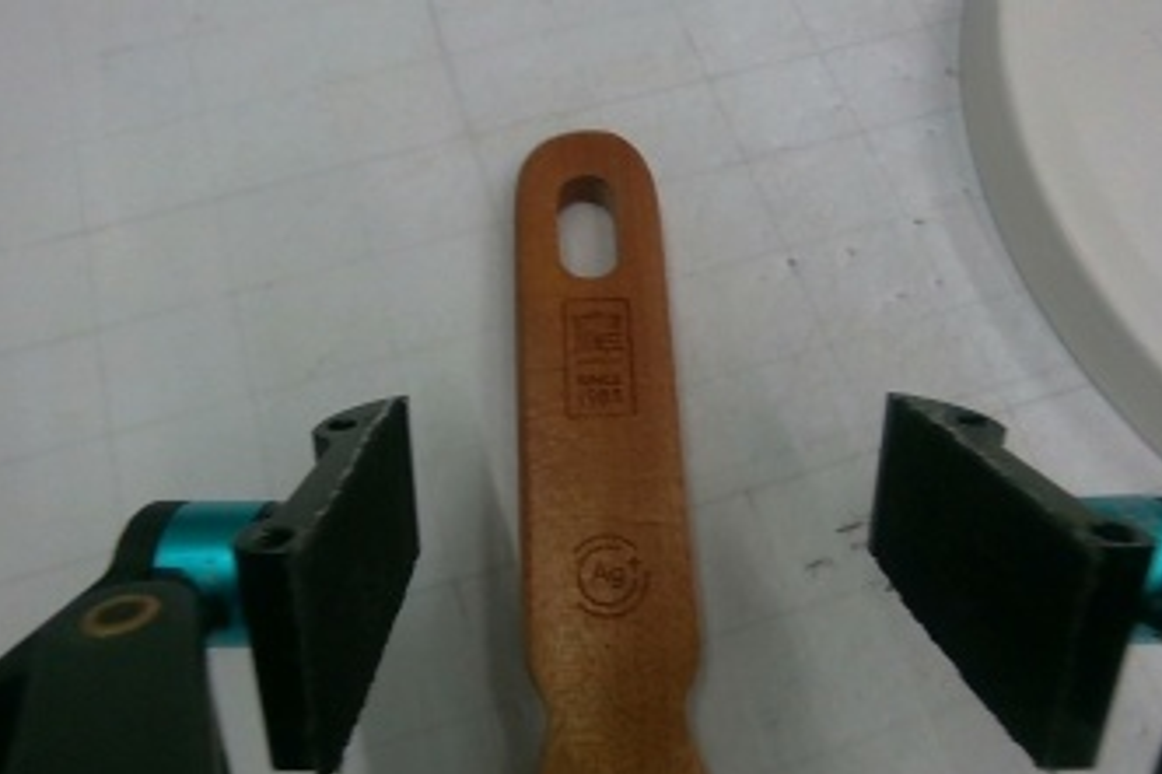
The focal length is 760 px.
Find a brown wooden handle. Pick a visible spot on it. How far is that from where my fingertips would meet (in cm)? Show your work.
Where the fingertips would meet: pixel (626, 463), depth: about 11.2 cm
Brown wooden handle: pixel (607, 509), depth: about 11.0 cm
Ahead = object depth - fingertip depth = 11.0 - 11.2 = -0.2 cm
Right of the fingertips: about -0.3 cm
Down from the fingertips: about 0.6 cm
Straight-line distance = sqrt(ahead^2 + right^2 + down^2) = sqrt((-0.2)^2 + (-0.3)^2 + 0.6^2) = 0.7 cm
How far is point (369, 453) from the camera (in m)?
0.08
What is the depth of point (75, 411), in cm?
12.3
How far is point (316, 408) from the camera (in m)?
0.12
